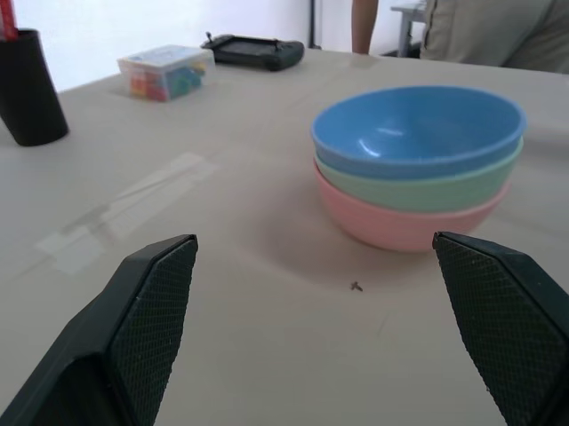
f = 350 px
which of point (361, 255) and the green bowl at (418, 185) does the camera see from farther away Out of point (361, 255) and the green bowl at (418, 185), the one further from the camera is point (361, 255).
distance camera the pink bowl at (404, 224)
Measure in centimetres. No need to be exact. Looking through the camera, the pink bowl at (404, 224) is about 21 centimetres away.
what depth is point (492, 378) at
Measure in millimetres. The range from the camera to point (492, 378) is 76 millimetres.
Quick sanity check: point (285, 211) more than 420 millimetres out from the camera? no
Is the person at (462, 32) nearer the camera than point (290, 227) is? no
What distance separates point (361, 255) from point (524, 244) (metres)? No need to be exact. Point (361, 255) and point (524, 244) sit about 0.11 metres from each other.
